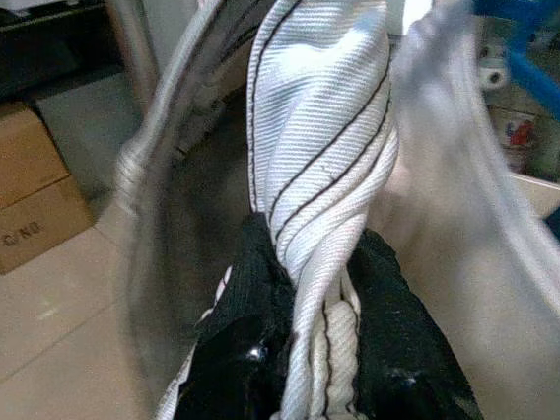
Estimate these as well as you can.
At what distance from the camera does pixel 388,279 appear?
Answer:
about 73 millimeters
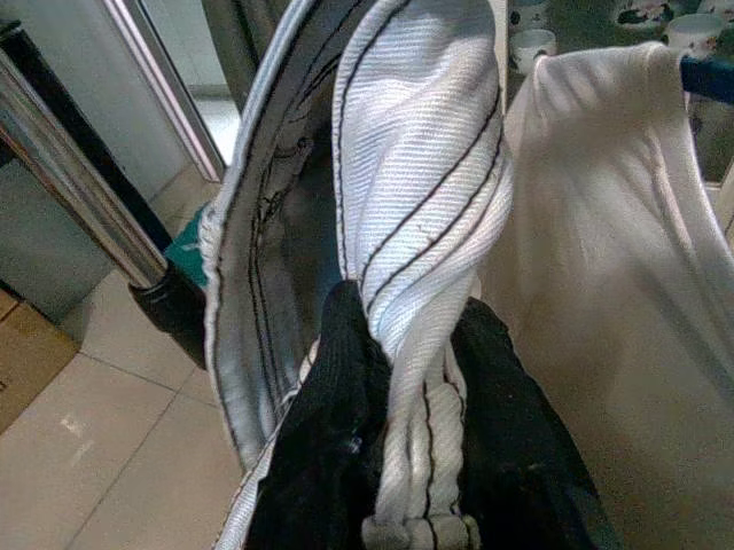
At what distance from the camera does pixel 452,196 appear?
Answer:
about 68 millimeters
